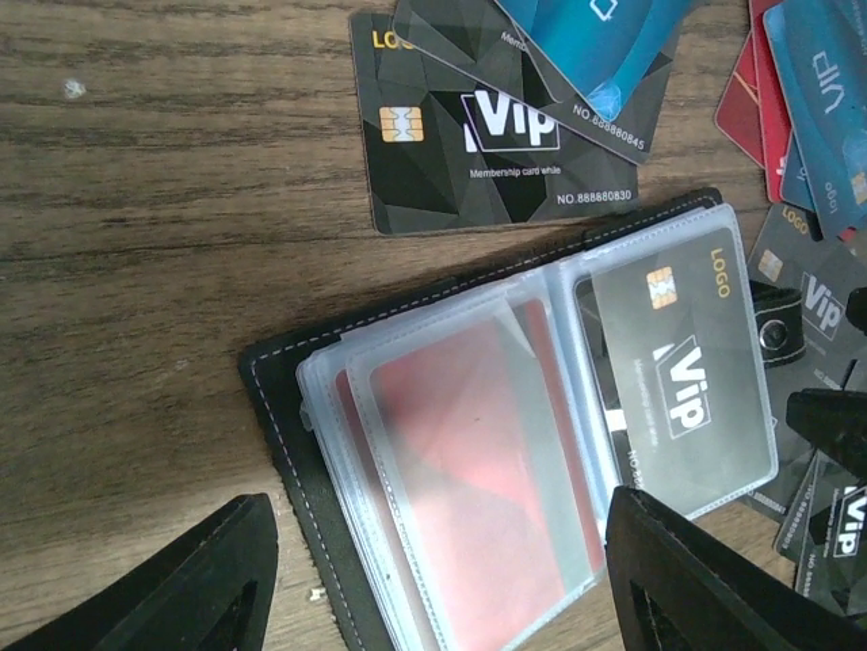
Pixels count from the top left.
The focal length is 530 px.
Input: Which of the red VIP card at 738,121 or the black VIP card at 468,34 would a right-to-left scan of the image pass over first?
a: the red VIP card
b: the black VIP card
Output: a: the red VIP card
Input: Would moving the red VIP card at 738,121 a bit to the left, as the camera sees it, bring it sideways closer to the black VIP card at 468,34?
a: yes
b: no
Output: a: yes
